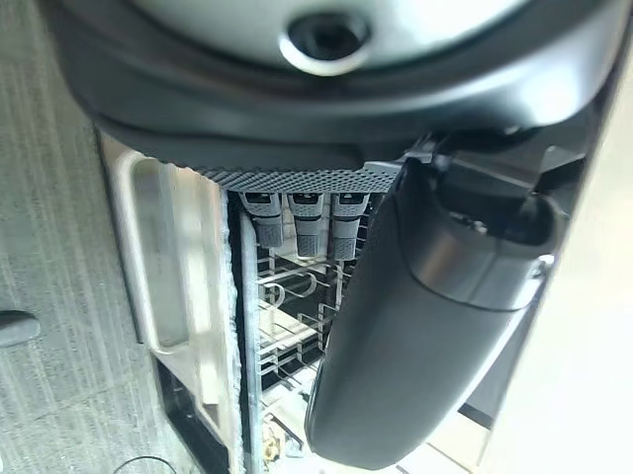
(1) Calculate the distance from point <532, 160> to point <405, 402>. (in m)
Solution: 0.054 m
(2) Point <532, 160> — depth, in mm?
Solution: 53 mm
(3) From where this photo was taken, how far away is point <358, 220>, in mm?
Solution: 159 mm
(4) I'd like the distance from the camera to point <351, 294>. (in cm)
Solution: 6.3 cm
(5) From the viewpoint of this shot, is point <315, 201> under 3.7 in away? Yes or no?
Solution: no
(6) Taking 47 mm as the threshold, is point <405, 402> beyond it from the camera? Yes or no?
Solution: yes
